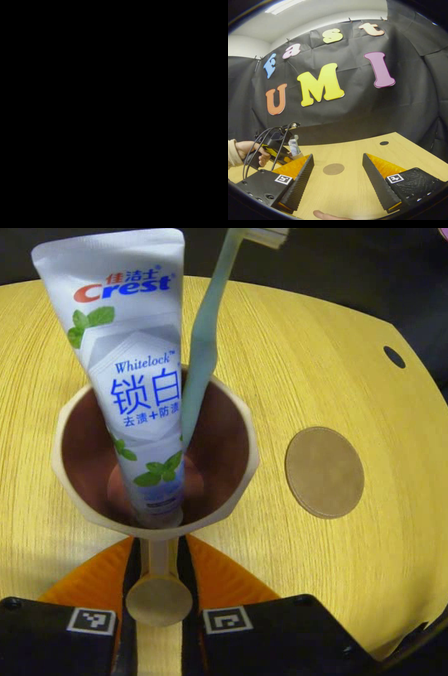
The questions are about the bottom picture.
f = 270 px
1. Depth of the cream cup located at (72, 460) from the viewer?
Approximately 96mm.
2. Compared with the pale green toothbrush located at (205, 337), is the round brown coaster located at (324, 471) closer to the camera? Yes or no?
No.
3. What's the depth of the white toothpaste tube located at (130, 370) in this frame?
Approximately 71mm.
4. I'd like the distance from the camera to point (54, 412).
Approximately 178mm.
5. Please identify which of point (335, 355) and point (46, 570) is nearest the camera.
Point (46, 570).
